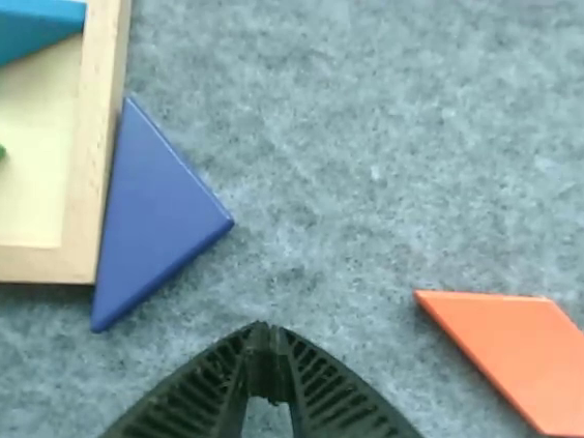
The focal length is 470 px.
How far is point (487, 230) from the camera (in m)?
0.137
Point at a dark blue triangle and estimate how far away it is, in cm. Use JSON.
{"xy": [148, 216], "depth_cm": 12.6}
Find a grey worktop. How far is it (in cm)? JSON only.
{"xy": [391, 123], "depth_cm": 14.1}
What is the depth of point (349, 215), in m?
0.137
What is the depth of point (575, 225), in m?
0.138
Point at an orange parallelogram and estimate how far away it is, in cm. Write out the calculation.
Location: (531, 356)
Edges: (495, 386), (566, 316)
Size in the image = √((566 - 495)² + (386 - 316)²) = 100 px
Actual size ≈ 2.7 cm
Depth = focal length × actual size / size in the image = 470 × 2.7 / 100 = 12.7 cm
